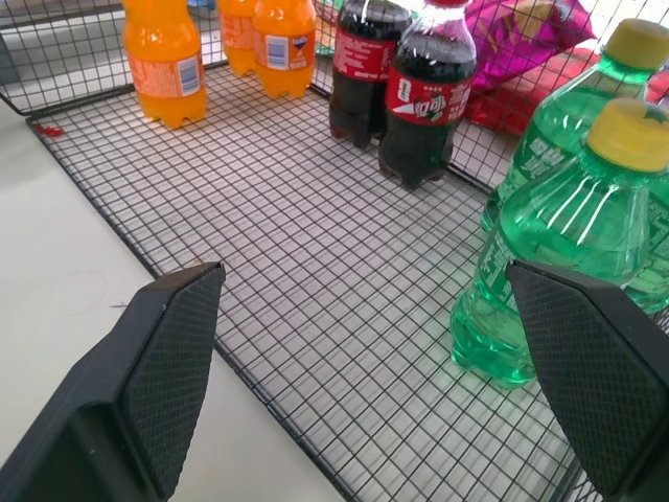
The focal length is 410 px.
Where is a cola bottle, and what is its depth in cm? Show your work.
Pixel: (433, 67)
Endpoints: (388, 82), (466, 101)
Size in the image = √((466 − 388)² + (101 − 82)²) = 80 px
True size ≈ 5.8 cm
Depth = focal length × true size ÷ size in the image = 410 × 5.8 ÷ 80 = 29.7 cm
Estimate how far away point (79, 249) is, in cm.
28.1
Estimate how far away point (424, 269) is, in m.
0.302
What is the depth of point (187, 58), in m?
0.345
